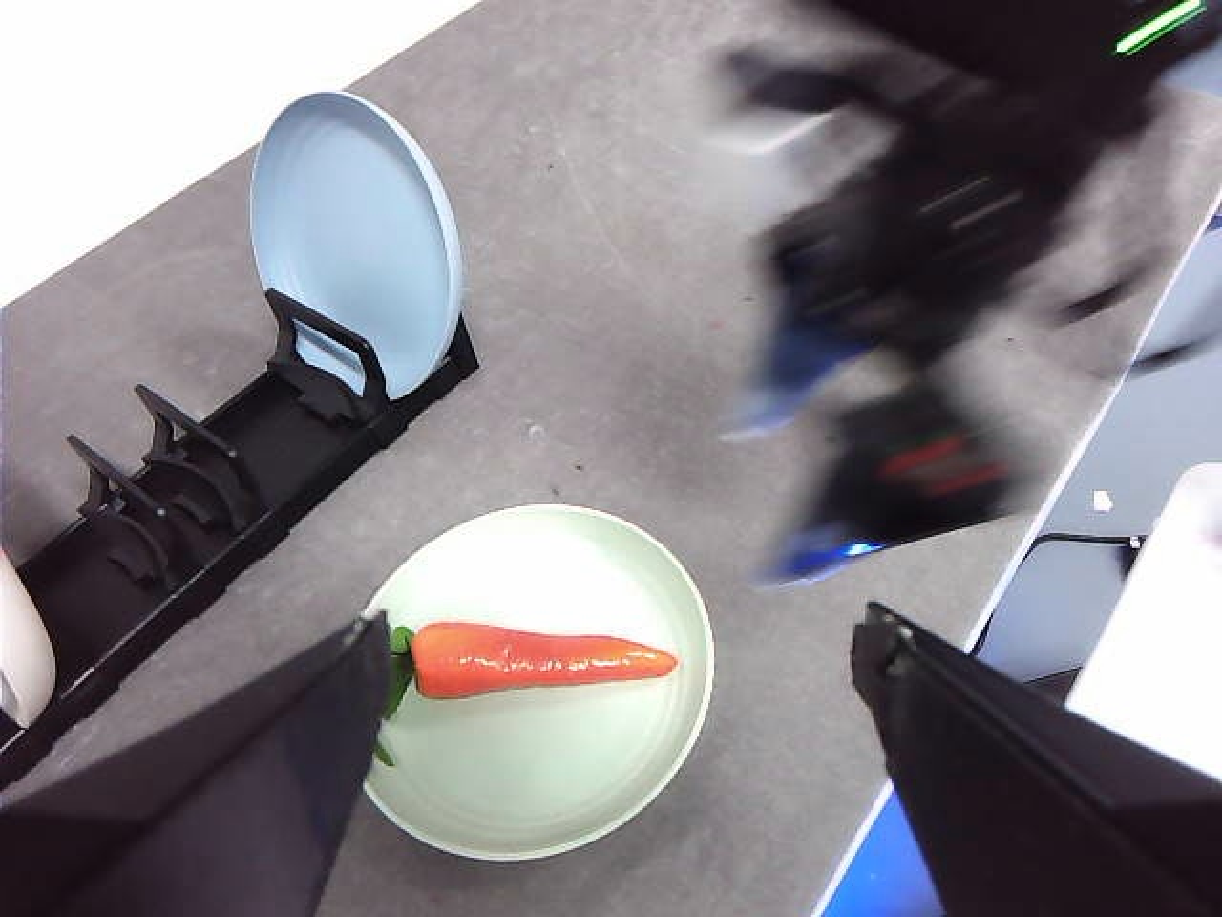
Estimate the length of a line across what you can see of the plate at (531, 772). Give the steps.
Physical size ≈ 19.7 cm
Opposite edges: (536, 856), (544, 506)
Size in the image = √((544 − 536)² + (856 − 506)²) = 350 px
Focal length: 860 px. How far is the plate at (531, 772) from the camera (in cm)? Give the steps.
Distance = focal length × physical size ÷ size in the image = 860 × 19.7 ÷ 350 = 48.4 cm
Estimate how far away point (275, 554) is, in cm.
55.4
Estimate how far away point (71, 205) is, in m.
0.763
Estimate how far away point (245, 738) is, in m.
0.091
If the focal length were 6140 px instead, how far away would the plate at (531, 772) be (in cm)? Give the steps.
Distance = focal length × physical size ÷ size in the image = 6140 × 19.7 ÷ 350 = 345.6 cm
